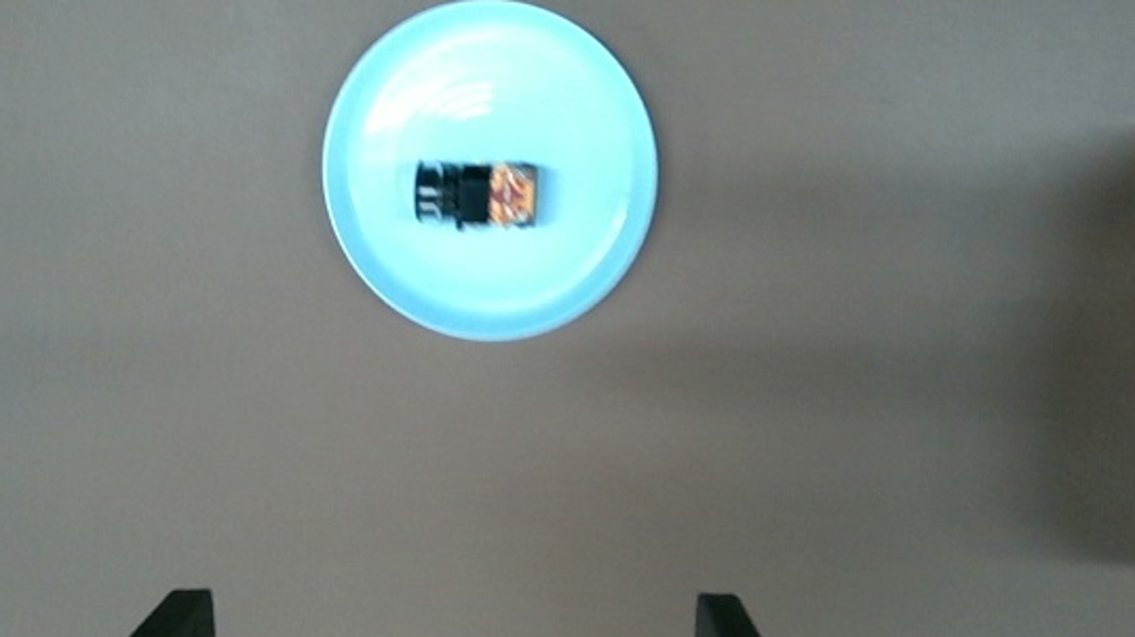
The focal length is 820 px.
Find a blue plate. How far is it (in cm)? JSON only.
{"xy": [479, 79], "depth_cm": 45.6}
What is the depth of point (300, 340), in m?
0.502
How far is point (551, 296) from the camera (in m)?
0.478
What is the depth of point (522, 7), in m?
0.440
